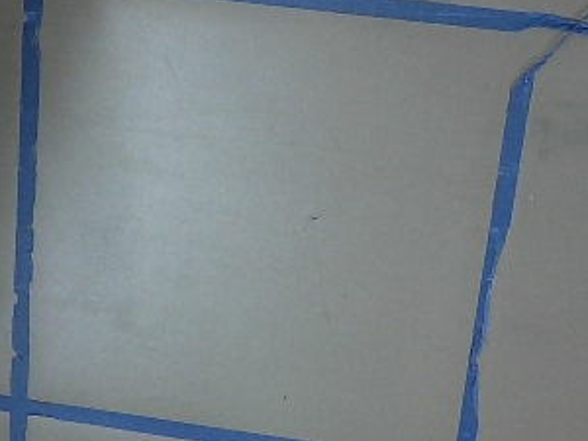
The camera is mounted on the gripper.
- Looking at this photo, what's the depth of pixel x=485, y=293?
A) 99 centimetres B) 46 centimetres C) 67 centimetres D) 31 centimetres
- B
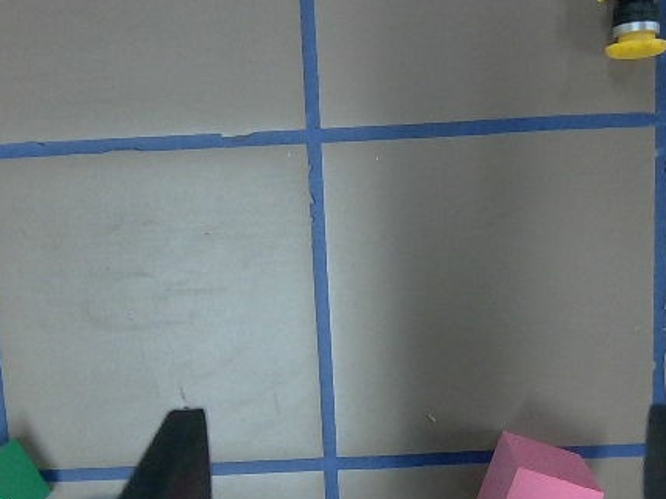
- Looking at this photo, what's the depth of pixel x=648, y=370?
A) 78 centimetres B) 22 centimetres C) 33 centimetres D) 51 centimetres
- D
